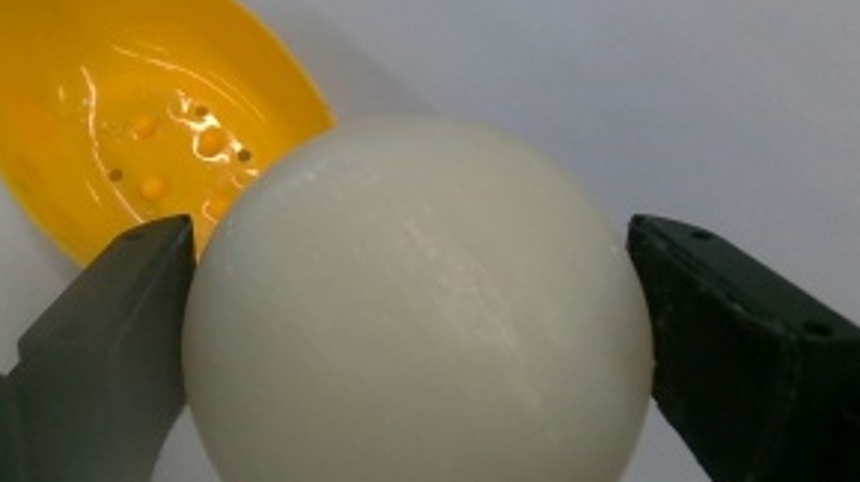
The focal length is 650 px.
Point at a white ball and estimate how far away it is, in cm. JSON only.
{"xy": [418, 334], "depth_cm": 7.7}
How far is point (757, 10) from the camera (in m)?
0.230
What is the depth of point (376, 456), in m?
0.077
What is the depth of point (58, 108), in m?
0.190
